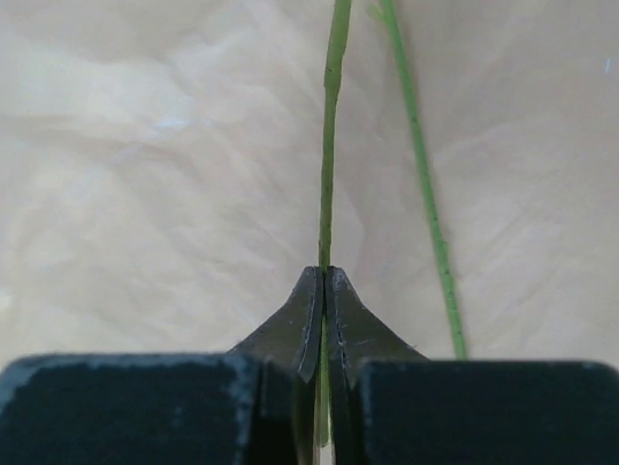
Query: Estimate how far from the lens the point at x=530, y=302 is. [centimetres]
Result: 20.0 centimetres
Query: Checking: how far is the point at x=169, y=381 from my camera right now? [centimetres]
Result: 3.3 centimetres
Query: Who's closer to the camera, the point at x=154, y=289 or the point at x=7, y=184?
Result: the point at x=154, y=289
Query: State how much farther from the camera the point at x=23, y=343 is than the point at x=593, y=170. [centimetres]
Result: 7.9 centimetres
